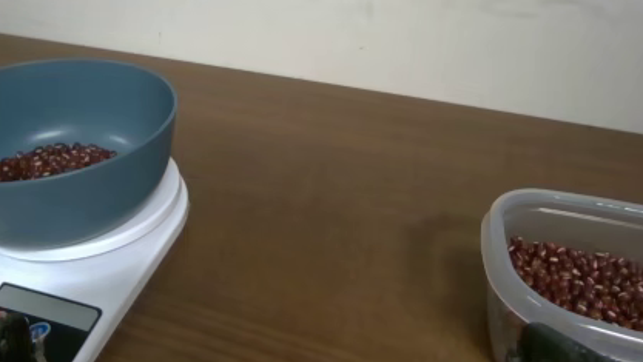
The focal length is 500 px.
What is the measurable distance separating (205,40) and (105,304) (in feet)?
1.426

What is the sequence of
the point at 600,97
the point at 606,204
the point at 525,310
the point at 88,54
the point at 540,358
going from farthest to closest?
the point at 88,54, the point at 600,97, the point at 606,204, the point at 525,310, the point at 540,358

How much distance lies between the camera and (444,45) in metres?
0.582

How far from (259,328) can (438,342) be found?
109 millimetres

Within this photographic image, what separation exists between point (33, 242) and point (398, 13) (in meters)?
0.451

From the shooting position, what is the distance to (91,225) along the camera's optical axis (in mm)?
281

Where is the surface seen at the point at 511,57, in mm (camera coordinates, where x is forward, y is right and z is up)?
(576, 212, 139)

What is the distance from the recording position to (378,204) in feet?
1.406

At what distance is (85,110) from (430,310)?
11.64 inches

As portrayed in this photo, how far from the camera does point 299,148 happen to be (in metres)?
0.491

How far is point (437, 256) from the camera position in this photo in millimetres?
382

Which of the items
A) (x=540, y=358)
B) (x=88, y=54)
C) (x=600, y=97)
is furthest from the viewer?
(x=88, y=54)

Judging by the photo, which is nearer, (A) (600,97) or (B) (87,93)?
(B) (87,93)

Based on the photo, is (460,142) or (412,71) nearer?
(460,142)

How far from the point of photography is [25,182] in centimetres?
23.8

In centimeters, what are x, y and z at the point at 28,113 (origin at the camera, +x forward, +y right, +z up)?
(36.1, -22.4, 5.2)

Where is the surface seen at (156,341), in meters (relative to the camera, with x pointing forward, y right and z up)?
(0.291, -0.098, -0.095)

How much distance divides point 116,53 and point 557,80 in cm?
55.4

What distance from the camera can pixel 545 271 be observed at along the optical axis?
31.6 cm

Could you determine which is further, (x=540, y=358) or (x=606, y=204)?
(x=606, y=204)

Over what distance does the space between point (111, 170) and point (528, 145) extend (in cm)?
43.5

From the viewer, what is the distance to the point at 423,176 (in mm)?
474

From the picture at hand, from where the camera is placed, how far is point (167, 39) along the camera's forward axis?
0.642m
